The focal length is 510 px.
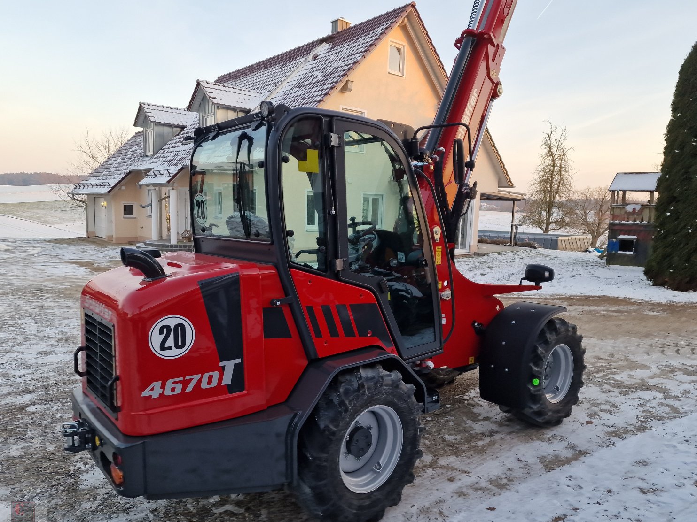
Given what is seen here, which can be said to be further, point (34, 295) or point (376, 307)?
point (34, 295)

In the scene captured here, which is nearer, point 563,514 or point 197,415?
point 197,415

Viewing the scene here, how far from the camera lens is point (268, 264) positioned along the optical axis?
8.93 feet

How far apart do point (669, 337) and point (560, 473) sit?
5.14m

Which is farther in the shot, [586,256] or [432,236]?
[586,256]

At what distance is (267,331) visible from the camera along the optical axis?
2610 mm

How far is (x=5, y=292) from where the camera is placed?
997 centimetres

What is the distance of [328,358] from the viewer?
2.85m

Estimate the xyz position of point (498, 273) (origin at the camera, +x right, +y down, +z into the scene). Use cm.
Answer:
(408, 35, 1379)

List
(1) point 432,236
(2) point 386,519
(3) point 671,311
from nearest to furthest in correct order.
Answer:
(2) point 386,519
(1) point 432,236
(3) point 671,311

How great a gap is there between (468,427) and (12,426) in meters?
3.70

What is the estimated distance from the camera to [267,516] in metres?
2.95

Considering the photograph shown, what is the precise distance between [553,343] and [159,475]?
9.87ft

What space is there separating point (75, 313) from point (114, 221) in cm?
1541

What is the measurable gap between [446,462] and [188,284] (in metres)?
2.30

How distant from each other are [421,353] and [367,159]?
1328 millimetres

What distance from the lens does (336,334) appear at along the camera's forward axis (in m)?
2.86

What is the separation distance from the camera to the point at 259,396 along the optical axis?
261 cm

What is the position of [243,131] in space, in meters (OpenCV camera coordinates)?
(-0.61, -0.75, 2.97)

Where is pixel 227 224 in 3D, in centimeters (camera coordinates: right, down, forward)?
(-72, -22, 307)

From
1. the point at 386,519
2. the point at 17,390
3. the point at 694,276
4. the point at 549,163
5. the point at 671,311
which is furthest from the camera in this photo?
the point at 549,163

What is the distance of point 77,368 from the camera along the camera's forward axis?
9.76 ft

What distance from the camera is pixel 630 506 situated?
306 cm
